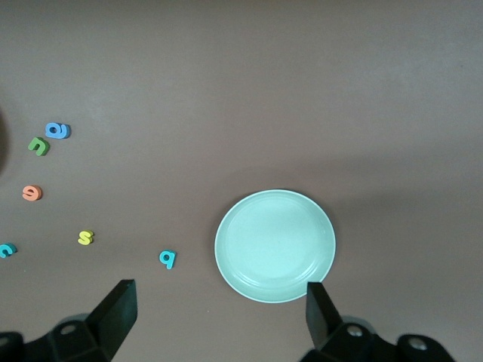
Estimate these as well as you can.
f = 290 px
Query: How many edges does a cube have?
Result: A cube has twelve edges.
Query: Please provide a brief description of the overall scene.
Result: A pale turquoise plate rests on a plain grey-brown surface, with several small, colourful letter-shaped pieces scattered to its left. Two black gripper fingers extend into view from the bottom edge.
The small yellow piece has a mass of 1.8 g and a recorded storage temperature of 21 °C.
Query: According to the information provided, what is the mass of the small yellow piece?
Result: The small yellow piece has a mass of 1.8 g.
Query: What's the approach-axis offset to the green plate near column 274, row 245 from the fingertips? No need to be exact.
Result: 33 centimetres.
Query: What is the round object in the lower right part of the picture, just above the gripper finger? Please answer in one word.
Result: Plate
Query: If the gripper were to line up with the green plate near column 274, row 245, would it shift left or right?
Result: Right.
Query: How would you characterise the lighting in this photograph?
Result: Soft and somewhat dim
